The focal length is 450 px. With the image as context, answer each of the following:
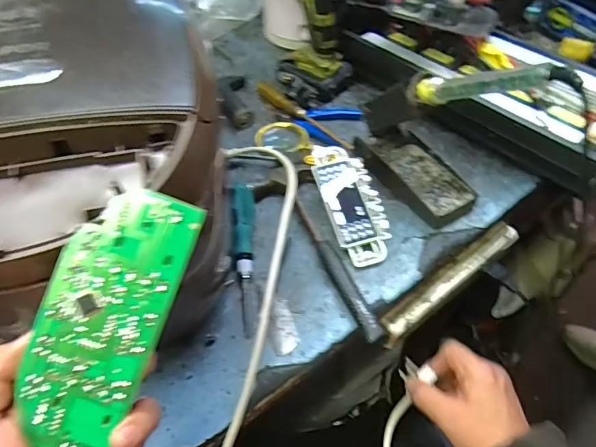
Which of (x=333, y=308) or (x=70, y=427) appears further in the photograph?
(x=333, y=308)

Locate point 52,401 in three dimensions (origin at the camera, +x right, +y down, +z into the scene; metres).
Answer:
(-0.134, 0.097, 0.246)

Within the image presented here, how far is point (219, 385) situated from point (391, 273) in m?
0.213

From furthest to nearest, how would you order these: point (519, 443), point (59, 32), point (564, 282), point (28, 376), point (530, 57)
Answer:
point (564, 282)
point (530, 57)
point (519, 443)
point (59, 32)
point (28, 376)

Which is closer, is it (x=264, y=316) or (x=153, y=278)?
(x=153, y=278)

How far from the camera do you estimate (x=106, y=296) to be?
9.76 inches

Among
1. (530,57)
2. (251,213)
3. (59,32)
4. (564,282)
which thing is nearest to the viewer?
(59,32)

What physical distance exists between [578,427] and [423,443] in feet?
3.126

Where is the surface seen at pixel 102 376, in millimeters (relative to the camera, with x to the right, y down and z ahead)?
(-107, 84, 248)

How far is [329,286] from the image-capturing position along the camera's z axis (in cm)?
48.5

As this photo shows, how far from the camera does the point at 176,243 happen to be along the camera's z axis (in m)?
0.250

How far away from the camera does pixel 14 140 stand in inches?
10.94

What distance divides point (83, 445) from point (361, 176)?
0.396 meters

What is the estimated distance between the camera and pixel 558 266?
1262mm

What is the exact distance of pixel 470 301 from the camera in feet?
4.292

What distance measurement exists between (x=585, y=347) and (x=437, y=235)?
1048 mm

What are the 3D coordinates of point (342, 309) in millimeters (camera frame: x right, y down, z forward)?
(46, 89, 464)

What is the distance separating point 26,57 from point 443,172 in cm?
45.5

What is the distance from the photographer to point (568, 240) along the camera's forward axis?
4.102ft

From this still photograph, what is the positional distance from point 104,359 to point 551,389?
1325 millimetres

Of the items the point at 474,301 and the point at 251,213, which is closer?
the point at 251,213

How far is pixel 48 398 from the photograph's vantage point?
0.810ft

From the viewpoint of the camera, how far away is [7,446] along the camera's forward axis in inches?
9.07
